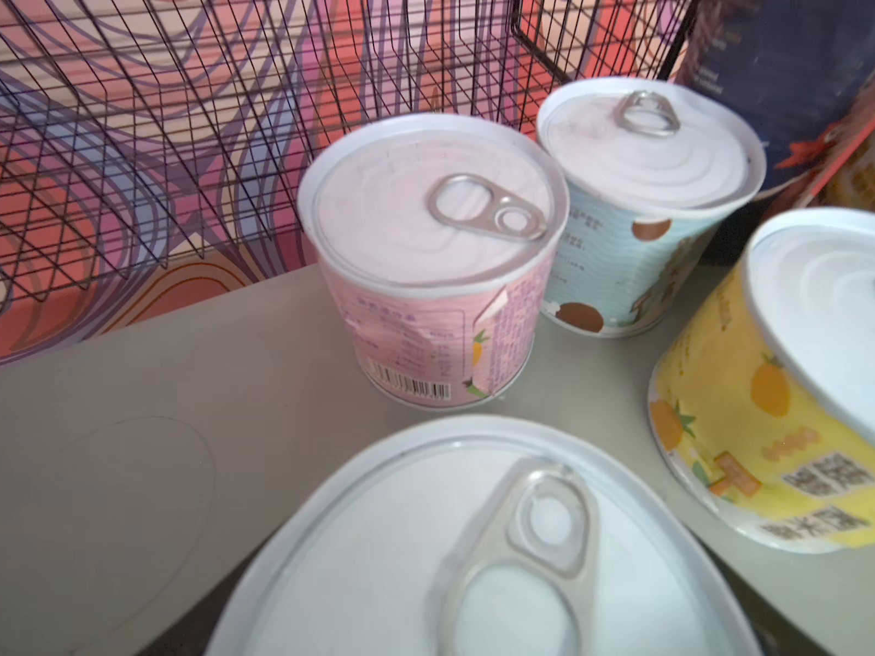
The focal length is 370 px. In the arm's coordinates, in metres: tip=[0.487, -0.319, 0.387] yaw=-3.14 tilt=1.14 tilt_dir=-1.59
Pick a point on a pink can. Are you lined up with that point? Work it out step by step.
Pink can: at (436, 199)
Spot straight below the gripper: (471, 549)
Offset right in the image: about -0.014 m
Offset up in the image: about 0.072 m
Image right, in the arm's axes = (cos(yaw), sin(yaw)) = (cos(-3.14), sin(-3.14)) = (-1.000, -0.002)
Image up, in the arm's axes = (-sin(yaw), cos(yaw)) = (0.002, -1.000)
Move = offset right * image right + offset up * image up = -0.014 * (-1.000, -0.002) + 0.072 * (0.002, -1.000) = (0.014, -0.072) m
New position = tip + move = (0.487, -0.319) + (0.014, -0.072) = (0.501, -0.391) m
Length of the move = sqrt(0.014^2 + (-0.072)^2) = 0.073 m
Lined up (within 0.02 m)? 0.073 >= 0.02, so no
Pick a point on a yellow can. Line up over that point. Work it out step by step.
Yellow can: at (826, 379)
Spot straight below the gripper: (471, 549)
Offset right in the image: about 0.070 m
Offset up in the image: about 0.019 m
Image right, in the arm's axes = (cos(yaw), sin(yaw)) = (cos(-3.14), sin(-3.14)) = (-1.000, -0.002)
Image up, in the arm's axes = (-sin(yaw), cos(yaw)) = (0.002, -1.000)
Move = offset right * image right + offset up * image up = 0.070 * (-1.000, -0.002) + 0.019 * (0.002, -1.000) = (-0.070, -0.019) m
New position = tip + move = (0.487, -0.319) + (-0.070, -0.019) = (0.417, -0.338) m
Length of the move = sqrt((-0.070)^2 + (-0.019)^2) = 0.073 m
Lined up before moving (within 0.02 m)? 0.073 >= 0.02, so no
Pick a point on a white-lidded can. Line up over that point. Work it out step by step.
White-lidded can: at (662, 160)
Spot straight below the gripper: (471, 549)
Offset right in the image: about 0.058 m
Offset up in the image: about 0.094 m
Image right, in the arm's axes = (cos(yaw), sin(yaw)) = (cos(-3.14), sin(-3.14)) = (-1.000, -0.002)
Image up, in the arm's axes = (-sin(yaw), cos(yaw)) = (0.002, -1.000)
Move = offset right * image right + offset up * image up = 0.058 * (-1.000, -0.002) + 0.094 * (0.002, -1.000) = (-0.058, -0.094) m
New position = tip + move = (0.487, -0.319) + (-0.058, -0.094) = (0.429, -0.413) m
Length of the move = sqrt((-0.058)^2 + (-0.094)^2) = 0.110 m
Lined up before moving (within 0.02 m)? 0.110 >= 0.02, so no
